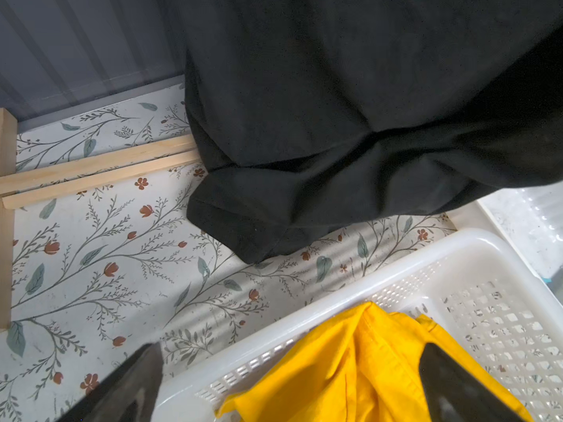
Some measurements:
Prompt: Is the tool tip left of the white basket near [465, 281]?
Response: Yes.

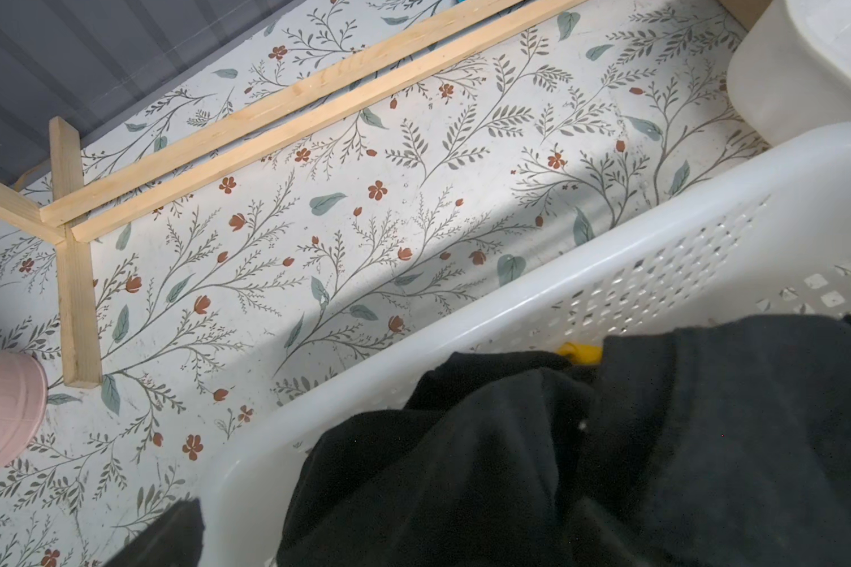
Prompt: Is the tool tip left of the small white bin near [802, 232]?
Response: Yes.

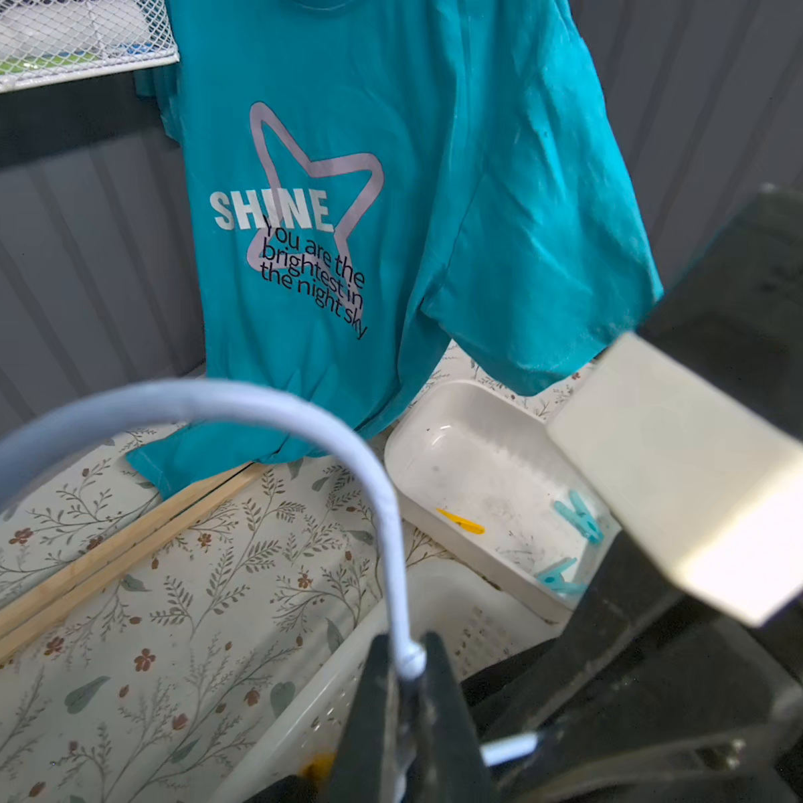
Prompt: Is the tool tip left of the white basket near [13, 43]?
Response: No.

